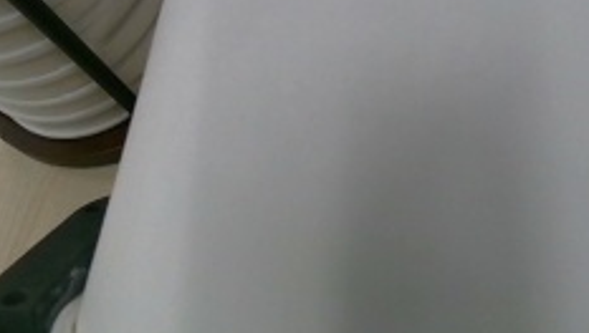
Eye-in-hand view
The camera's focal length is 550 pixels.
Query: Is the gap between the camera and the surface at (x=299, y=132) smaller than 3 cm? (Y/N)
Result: N
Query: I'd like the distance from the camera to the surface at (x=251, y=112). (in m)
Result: 0.063
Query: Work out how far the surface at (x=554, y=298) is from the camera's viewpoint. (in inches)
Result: 2.2
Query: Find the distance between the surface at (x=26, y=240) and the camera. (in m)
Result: 0.217
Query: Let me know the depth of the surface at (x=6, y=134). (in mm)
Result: 222
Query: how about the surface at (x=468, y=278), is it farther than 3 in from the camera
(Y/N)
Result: N
